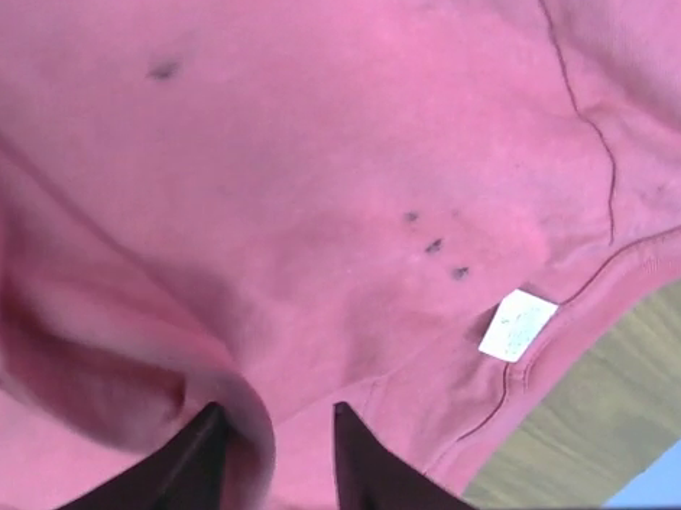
The fingertips would draw level with the small white neck tag after a forward move of 5.7 centimeters.
The distance separating the cloth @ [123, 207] from the fingertips is 6.5 centimeters.
Compared with the fingertips, the small white neck tag sits off to the side by 8.7 centimeters right.
